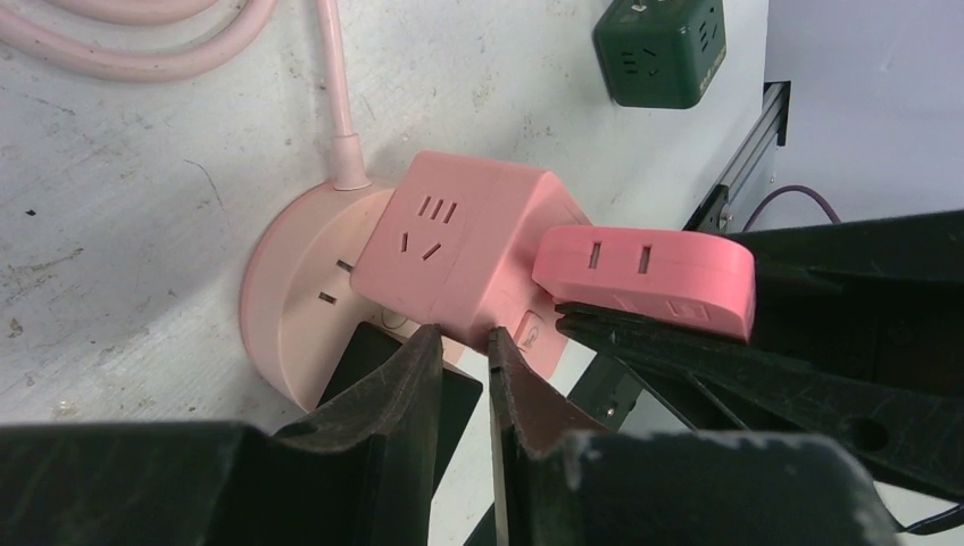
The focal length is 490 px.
Of the socket at (302, 307) and the dark green adapter, the fingers are closer to the socket.
